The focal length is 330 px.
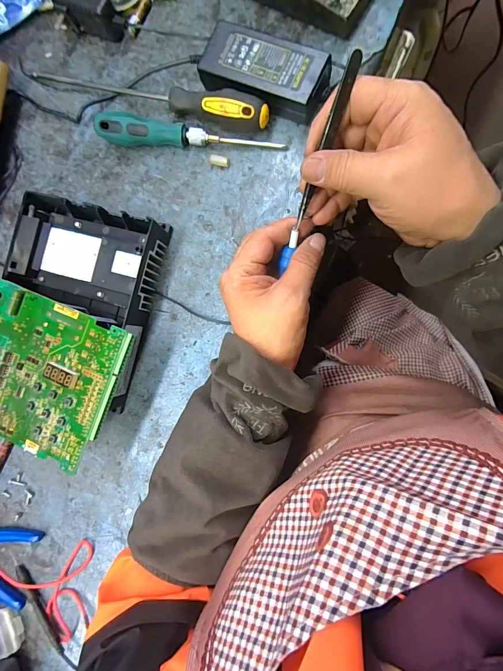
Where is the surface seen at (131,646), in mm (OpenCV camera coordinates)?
(-84, 219, 235)

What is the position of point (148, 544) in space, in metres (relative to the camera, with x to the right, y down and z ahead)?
(-0.085, 0.172, 0.274)

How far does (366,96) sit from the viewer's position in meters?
0.213

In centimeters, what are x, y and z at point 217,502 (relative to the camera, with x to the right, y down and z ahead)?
(-2.7, 13.3, 26.6)

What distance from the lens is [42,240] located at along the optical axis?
1.151 ft

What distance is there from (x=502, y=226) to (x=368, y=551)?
195 mm

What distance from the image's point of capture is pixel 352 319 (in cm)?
59.8

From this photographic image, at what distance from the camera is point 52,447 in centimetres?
30.8

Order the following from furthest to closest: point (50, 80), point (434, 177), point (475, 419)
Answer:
1. point (50, 80)
2. point (475, 419)
3. point (434, 177)

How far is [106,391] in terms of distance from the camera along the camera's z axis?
30.0 centimetres

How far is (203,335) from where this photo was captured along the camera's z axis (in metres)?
0.356

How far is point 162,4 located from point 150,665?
2.084ft

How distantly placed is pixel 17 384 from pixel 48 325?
2.56 inches

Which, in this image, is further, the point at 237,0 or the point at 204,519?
the point at 237,0

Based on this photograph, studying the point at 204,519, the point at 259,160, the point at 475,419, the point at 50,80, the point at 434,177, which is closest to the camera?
the point at 434,177

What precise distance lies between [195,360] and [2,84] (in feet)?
1.278

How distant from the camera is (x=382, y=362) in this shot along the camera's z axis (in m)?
0.508

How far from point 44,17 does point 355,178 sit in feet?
1.566

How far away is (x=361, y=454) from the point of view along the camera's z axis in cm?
22.7

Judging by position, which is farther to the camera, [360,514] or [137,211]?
[137,211]

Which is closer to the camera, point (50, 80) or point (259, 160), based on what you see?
point (259, 160)

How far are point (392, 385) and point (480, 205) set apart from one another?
228 mm

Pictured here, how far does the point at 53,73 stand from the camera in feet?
1.339
